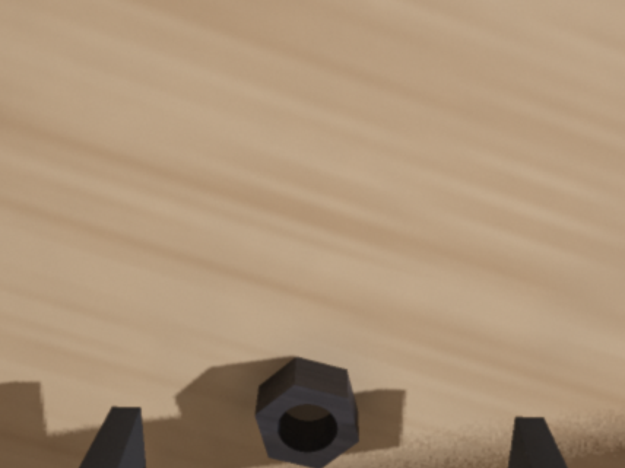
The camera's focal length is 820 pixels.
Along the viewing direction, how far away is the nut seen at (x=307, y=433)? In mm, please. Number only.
145
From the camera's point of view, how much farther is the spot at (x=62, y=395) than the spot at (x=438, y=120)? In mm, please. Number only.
24
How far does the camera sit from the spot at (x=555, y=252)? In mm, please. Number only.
133
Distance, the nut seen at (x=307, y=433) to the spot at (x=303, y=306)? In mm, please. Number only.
24
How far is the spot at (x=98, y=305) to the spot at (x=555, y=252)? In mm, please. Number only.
77
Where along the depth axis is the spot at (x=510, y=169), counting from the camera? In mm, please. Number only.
127
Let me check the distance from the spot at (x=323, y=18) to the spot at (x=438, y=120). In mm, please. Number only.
23
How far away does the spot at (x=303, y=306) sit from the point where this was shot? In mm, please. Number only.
138
